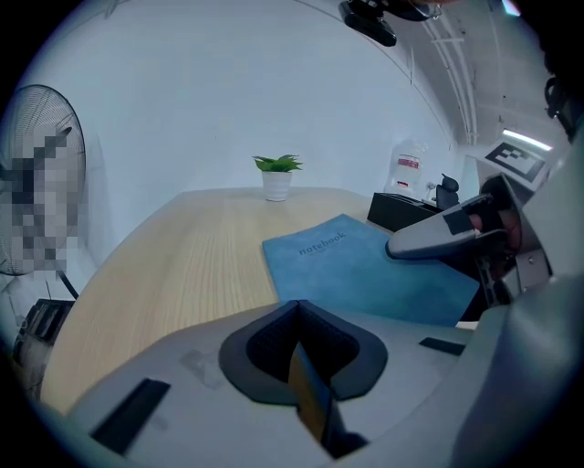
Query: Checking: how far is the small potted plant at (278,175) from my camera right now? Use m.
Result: It's 0.40 metres away.
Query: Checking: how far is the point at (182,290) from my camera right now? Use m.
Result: It's 0.12 metres away.
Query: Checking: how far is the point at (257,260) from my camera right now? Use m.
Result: It's 0.18 metres away.
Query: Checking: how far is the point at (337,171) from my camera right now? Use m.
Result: It's 0.86 metres away.
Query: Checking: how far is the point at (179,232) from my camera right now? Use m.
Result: It's 0.22 metres away.
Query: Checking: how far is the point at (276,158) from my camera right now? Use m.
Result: It's 0.67 metres away.
